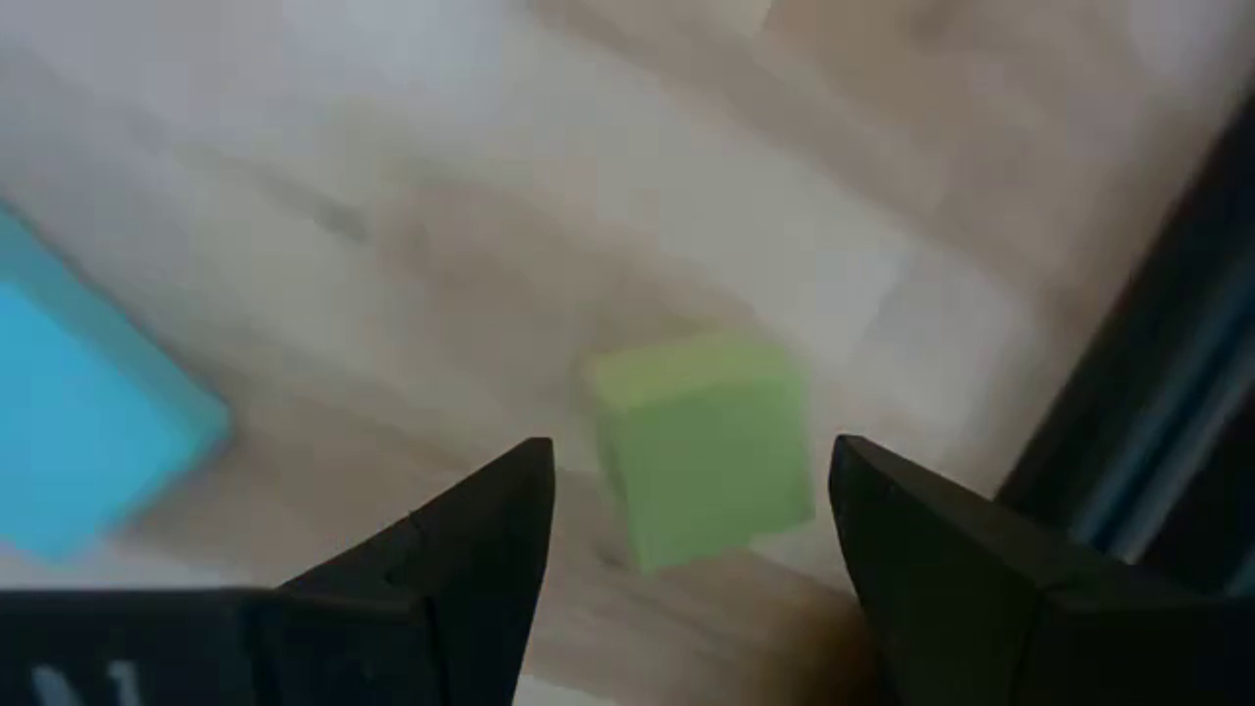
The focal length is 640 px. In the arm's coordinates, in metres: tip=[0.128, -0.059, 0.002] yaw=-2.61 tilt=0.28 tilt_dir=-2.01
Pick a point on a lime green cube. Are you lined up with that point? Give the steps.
Lime green cube: pixel (701, 450)
Where the gripper would land: (699, 466)
Offset right in the image ≈ -0.004 m
Offset up in the image ≈ 0.008 m
Image right, in the arm's axes = (cos(yaw), sin(yaw)) = (cos(-2.61), sin(-2.61)) = (-0.862, -0.507)
Image up, in the arm's axes = (-sin(yaw), cos(yaw)) = (0.507, -0.862)
Move = offset right × image right + offset up × image up = -0.004 × (-0.862, -0.507) + 0.008 × (0.507, -0.862) = (0.008, -0.005) m
Target = tip + move = (0.128, -0.059) + (0.008, -0.005) = (0.136, -0.064) m
Length of the move = √(0.008² + (-0.005)²) = 0.009 m
Lined up (within 0.02 m)? 0.009 < 0.02, so yes
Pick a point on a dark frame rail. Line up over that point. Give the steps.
Dark frame rail: pixel (1159, 424)
Where the gripper would land: (699, 466)
Offset right in the image ≈ 0.094 m
Offset up in the image ≈ 0.002 m
Image right, in the arm's axes = (cos(yaw), sin(yaw)) = (cos(-2.61), sin(-2.61)) = (-0.862, -0.507)
Image up, in the arm's axes = (-sin(yaw), cos(yaw)) = (0.507, -0.862)
Move = offset right × image right + offset up × image up = 0.094 × (-0.862, -0.507) + 0.002 × (0.507, -0.862) = (-0.080, -0.049) m
Target = tip + move = (0.128, -0.059) + (-0.080, -0.049) = (0.048, -0.108) m
Length of the move = √((-0.080)² + (-0.049)²) = 0.094 m
Lined up already (within 0.02 m)? 0.094 ≥ 0.02, so no
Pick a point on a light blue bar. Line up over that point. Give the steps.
Light blue bar: pixel (89, 410)
Where the gripper would land: (699, 466)
Offset right in the image ≈ -0.086 m
Offset up in the image ≈ 0.016 m
Image right, in the arm's axes = (cos(yaw), sin(yaw)) = (cos(-2.61), sin(-2.61)) = (-0.862, -0.507)
Image up, in the arm's axes = (-sin(yaw), cos(yaw)) = (0.507, -0.862)
Move = offset right × image right + offset up × image up = -0.086 × (-0.862, -0.507) + 0.016 × (0.507, -0.862) = (0.082, 0.030) m
Target = tip + move = (0.128, -0.059) + (0.082, 0.030) = (0.210, -0.029) m
Length of the move = √(0.082² + 0.030²) = 0.087 m
Lined up already (within 0.02 m)? 0.087 ≥ 0.02, so no
